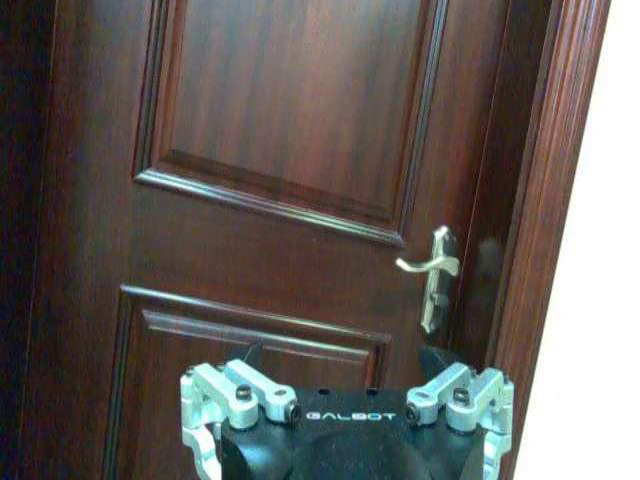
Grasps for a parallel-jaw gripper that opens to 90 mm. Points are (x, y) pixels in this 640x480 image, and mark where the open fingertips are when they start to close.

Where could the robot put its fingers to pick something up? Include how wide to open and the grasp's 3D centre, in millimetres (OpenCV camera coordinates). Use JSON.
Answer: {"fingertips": [[419, 274], [421, 248]], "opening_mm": 35, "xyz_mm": [163, 23, 569]}

